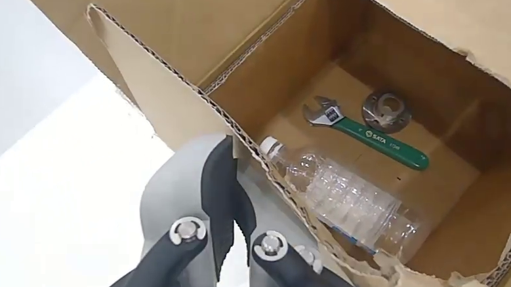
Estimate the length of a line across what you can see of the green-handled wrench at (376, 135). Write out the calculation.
Real size ≈ 13.7 cm
Endpoints: (316, 109), (428, 158)
Size in the image = sqrt((428 - 316)^2 + (158 - 109)^2) = 122 px
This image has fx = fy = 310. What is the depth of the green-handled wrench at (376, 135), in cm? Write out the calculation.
Distance = focal length * real size / size in the image = 310 * 13.7 / 122 = 34.8 cm
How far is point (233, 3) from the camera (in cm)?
23.3
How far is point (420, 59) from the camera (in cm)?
38.2
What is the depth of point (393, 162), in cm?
35.8
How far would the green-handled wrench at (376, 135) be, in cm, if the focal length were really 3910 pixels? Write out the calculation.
Distance = focal length * real size / size in the image = 3910 * 13.7 / 122 = 439.1 cm
